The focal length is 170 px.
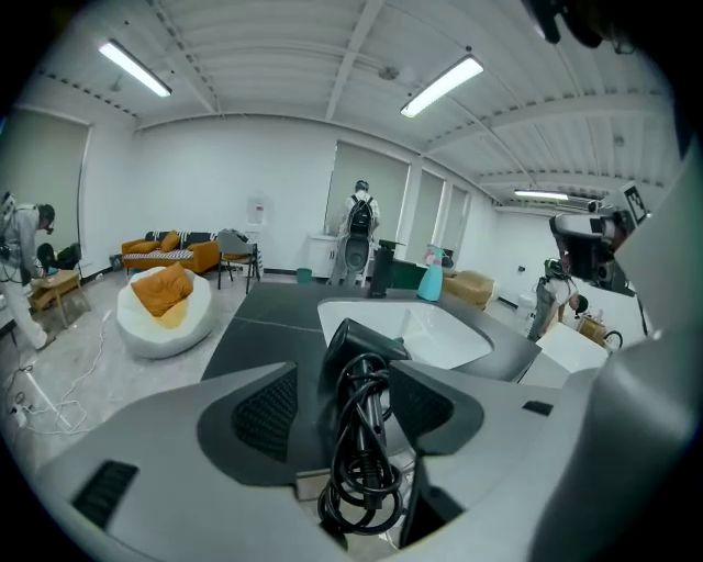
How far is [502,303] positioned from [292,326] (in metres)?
5.660

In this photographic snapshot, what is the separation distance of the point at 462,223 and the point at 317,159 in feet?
12.458

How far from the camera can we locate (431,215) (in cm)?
352.6

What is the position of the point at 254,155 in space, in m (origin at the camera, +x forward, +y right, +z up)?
(2.089, -1.555, 2.042)

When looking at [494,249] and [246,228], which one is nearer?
[246,228]

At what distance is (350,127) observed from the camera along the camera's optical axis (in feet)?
7.213

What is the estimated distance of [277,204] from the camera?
2.484 m

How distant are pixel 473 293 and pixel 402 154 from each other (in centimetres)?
296.2

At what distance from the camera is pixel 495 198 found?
3487 mm

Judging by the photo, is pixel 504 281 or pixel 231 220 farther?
pixel 504 281

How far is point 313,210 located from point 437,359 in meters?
2.893

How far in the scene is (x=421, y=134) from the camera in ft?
7.480

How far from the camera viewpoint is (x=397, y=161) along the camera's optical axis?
2.893 metres

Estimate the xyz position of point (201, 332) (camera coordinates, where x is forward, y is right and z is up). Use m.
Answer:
(1.066, -1.226, -0.427)

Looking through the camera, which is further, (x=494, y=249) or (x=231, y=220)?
(x=494, y=249)

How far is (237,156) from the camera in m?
2.008

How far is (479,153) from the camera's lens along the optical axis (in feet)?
7.226

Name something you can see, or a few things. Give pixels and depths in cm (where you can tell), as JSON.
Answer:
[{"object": "hair dryer", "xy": [357, 357]}, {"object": "counter", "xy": [258, 319], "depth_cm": 30.6}]
